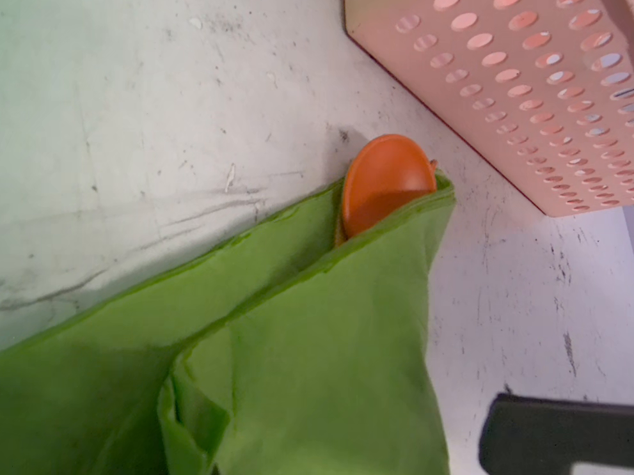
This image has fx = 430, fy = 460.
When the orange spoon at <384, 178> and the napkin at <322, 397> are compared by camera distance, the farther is the orange spoon.
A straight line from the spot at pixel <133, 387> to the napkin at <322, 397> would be fifty-eight millimetres long.
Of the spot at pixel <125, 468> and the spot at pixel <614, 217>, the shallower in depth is the spot at pixel <125, 468>.
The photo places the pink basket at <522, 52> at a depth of two hundred twenty-one millimetres.
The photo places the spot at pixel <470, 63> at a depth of two hundred twenty-six millimetres.
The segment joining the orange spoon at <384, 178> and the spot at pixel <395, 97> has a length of eighty-three millimetres.
